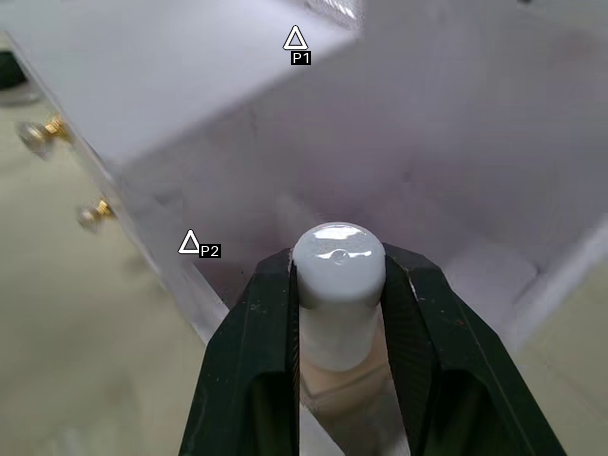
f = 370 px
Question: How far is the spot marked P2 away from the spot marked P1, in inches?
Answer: 3.9

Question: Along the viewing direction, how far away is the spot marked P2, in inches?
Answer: 6.1

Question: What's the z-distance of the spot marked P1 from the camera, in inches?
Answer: 6.5

